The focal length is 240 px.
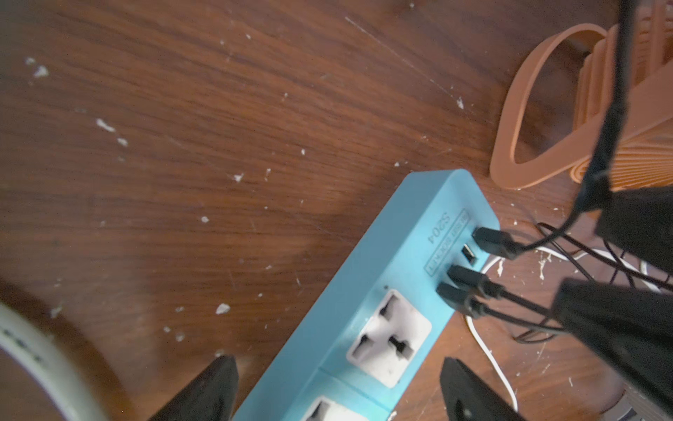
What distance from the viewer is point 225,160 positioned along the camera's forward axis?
0.339ft

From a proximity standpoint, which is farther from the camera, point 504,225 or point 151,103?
point 504,225

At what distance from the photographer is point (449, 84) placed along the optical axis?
153 millimetres

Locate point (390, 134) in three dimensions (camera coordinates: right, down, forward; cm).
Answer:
(3.2, -4.7, 14.1)

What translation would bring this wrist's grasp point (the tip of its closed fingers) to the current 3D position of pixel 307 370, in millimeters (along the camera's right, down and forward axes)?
(-12, 7, 0)

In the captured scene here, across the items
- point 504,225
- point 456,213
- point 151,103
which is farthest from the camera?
point 504,225

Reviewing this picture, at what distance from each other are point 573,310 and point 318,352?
0.085 metres

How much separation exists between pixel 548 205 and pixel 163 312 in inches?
11.00

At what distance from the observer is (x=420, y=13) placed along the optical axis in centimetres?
13.9

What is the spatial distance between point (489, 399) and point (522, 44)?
216mm

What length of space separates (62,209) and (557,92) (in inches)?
11.73

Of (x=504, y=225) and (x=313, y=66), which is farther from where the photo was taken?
(x=504, y=225)

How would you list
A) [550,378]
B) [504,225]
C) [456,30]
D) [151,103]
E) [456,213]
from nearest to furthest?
[151,103], [456,213], [456,30], [504,225], [550,378]

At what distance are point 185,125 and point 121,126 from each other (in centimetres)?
2.0

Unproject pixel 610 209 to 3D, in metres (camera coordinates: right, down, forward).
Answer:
(0.090, -0.003, 0.077)

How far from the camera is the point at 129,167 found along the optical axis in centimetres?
8.9

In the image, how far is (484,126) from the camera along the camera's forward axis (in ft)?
0.548

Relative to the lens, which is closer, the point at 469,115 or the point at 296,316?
the point at 296,316

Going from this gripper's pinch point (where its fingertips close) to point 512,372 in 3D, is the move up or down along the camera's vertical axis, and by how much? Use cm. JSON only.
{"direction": "down", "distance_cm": 7.4}

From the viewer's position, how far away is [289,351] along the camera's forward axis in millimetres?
112

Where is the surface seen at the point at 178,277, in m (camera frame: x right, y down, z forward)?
(-0.065, 0.022, 0.097)

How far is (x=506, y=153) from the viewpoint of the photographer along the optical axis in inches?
6.07

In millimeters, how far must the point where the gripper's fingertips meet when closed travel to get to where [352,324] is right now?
12

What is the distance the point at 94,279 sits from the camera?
3.36 inches

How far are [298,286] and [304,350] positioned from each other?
28 millimetres

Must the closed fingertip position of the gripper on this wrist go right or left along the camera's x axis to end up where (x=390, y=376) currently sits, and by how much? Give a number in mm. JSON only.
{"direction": "right", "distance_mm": 25}

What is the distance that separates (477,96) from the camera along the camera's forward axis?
162mm
